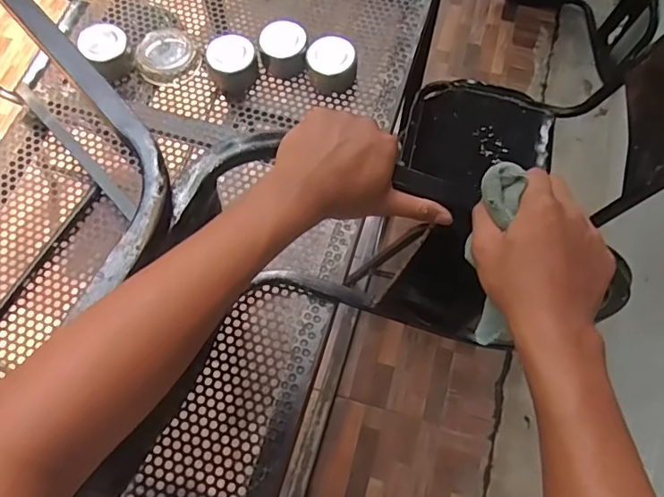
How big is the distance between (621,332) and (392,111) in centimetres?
76.3

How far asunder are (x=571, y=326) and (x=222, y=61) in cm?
70.1

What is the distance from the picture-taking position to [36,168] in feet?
2.856

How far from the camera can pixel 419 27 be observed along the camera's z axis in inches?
36.43

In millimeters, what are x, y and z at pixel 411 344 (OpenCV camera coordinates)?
(219, 266, 1463)

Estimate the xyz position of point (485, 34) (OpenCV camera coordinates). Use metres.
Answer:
(0.545, -0.761, 1.878)

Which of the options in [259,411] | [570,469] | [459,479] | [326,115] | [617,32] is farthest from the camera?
[617,32]

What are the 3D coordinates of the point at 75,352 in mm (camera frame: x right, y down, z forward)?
(-137, 56, 282)

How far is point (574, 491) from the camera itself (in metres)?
0.295

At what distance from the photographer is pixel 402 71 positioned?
2.915ft

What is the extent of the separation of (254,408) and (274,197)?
391 millimetres

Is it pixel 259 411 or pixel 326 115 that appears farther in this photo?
pixel 259 411

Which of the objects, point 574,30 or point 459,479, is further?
point 574,30

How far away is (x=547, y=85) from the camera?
5.873 feet

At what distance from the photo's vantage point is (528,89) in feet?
5.870

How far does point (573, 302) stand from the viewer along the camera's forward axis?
1.122ft

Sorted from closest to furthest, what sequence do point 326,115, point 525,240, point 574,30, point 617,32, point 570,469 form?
point 570,469 < point 525,240 < point 326,115 < point 617,32 < point 574,30

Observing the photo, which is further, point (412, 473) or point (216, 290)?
point (412, 473)

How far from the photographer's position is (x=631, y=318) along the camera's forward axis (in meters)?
1.180

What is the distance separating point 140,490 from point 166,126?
546mm

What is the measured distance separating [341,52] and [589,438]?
0.705 m

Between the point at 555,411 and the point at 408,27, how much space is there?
2.569 feet

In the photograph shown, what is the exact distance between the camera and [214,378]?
2.311 ft
